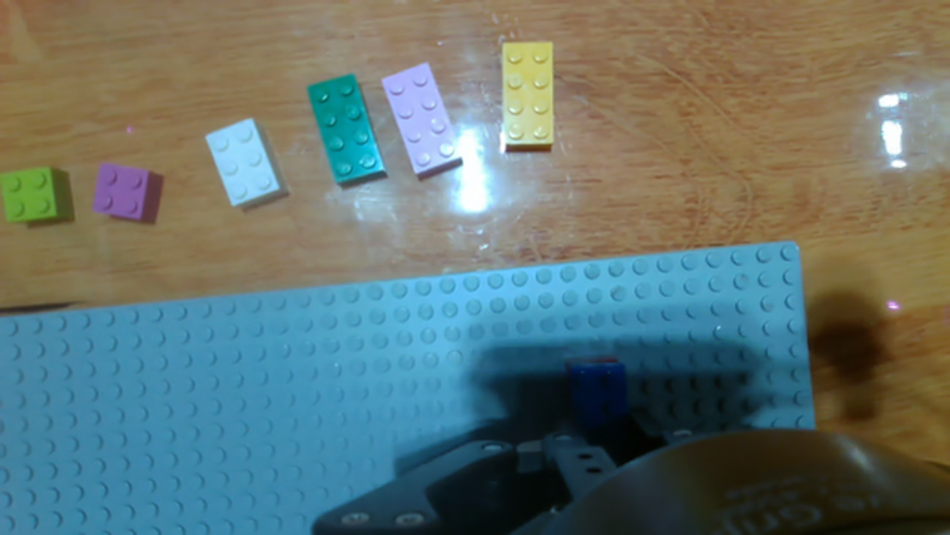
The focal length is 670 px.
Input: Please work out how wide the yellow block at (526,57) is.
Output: 1.6 cm
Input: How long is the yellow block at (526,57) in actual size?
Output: 3.3 cm
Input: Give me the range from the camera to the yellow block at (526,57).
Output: 21.6 cm
